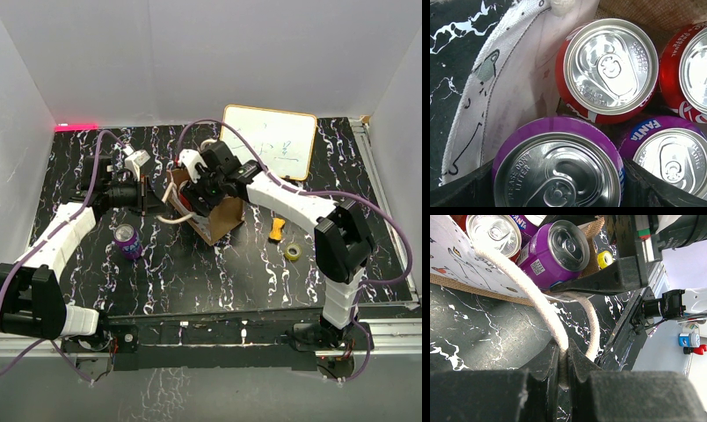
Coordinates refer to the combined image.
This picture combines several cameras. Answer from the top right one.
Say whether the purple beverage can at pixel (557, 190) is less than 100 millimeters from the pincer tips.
Yes.
